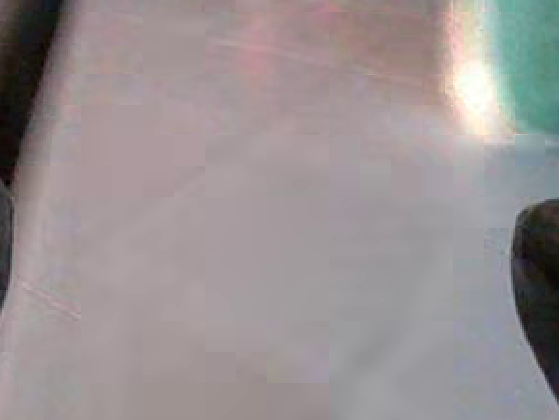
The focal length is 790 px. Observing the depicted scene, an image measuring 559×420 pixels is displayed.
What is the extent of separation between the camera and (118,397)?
20.9 cm

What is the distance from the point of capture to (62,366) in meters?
0.220

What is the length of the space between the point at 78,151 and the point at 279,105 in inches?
4.02

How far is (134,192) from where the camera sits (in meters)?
0.311

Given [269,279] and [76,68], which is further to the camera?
[76,68]

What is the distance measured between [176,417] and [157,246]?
8.4 centimetres

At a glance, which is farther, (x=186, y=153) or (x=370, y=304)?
(x=186, y=153)

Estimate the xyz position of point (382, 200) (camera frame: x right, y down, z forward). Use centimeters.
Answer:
(3.8, -0.4, 29.9)

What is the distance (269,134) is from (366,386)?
16.7 centimetres

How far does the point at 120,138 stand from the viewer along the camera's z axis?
35.8 centimetres

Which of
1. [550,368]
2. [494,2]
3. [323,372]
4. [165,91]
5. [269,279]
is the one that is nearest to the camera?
[550,368]

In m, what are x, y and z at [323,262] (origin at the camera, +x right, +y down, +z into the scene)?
(0.015, 0.017, 0.264)

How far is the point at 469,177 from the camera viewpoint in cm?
31.3

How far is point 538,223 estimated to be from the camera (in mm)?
101

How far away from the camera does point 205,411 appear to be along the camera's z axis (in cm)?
20.5

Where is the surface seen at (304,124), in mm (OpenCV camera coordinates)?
(11, -40, 364)

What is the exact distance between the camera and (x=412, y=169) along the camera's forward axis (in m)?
0.320

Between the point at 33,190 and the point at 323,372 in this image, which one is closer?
the point at 323,372

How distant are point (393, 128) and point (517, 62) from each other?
0.064m

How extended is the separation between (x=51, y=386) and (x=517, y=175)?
7.66 inches

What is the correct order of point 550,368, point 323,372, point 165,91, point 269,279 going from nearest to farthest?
point 550,368
point 323,372
point 269,279
point 165,91

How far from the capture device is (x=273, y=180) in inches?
12.43

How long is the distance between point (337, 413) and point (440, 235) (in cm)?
9.4
